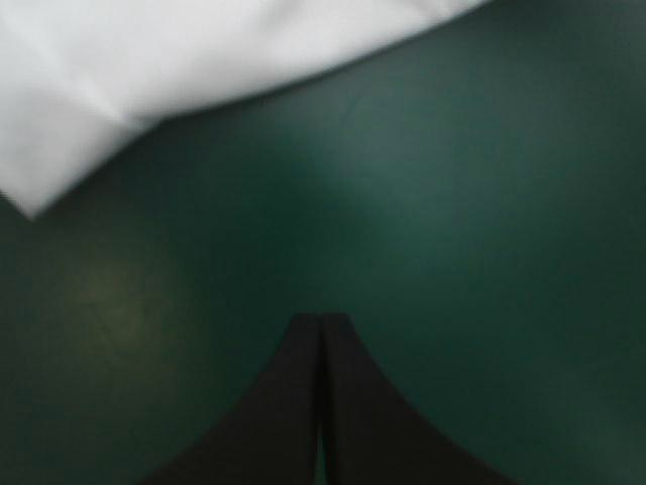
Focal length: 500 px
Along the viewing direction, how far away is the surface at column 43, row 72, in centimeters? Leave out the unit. 21.7
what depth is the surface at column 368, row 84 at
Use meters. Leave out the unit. 0.230
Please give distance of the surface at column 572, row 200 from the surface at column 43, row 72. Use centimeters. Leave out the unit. 24.9
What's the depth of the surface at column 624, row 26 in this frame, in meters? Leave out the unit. 0.231
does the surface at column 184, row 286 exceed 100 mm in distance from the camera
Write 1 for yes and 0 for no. 1
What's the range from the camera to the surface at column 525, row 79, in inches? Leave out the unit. 9.2
